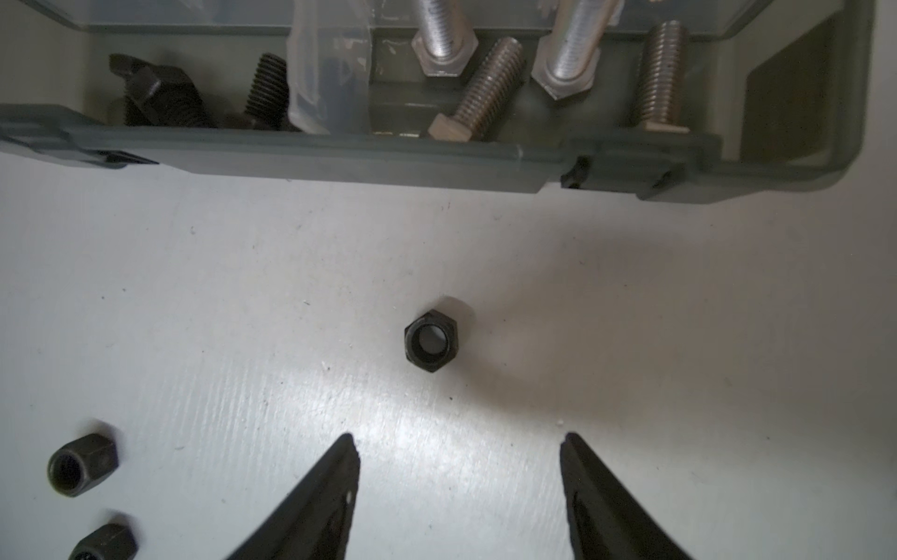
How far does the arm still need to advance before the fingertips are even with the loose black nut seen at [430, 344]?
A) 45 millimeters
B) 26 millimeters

A

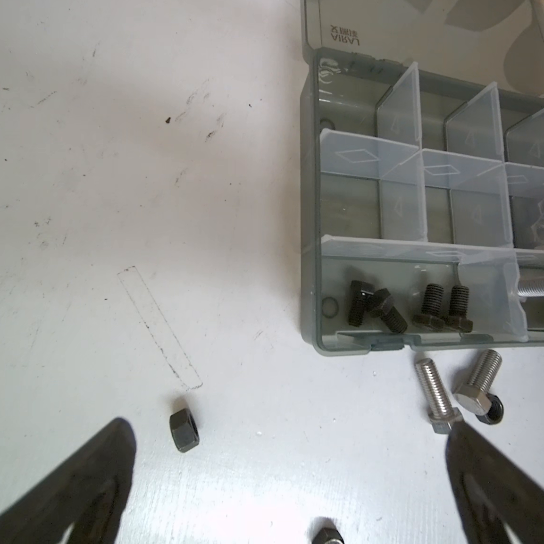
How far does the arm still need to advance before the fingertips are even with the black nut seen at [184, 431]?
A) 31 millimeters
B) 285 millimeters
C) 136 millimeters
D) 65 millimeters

D

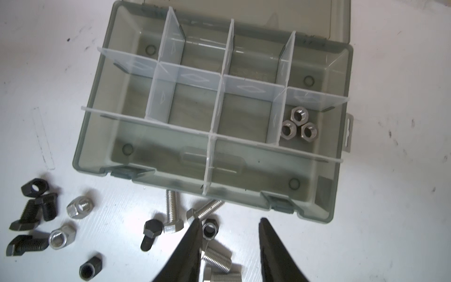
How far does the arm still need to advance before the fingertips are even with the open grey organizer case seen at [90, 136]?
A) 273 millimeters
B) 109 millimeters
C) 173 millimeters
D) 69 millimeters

B

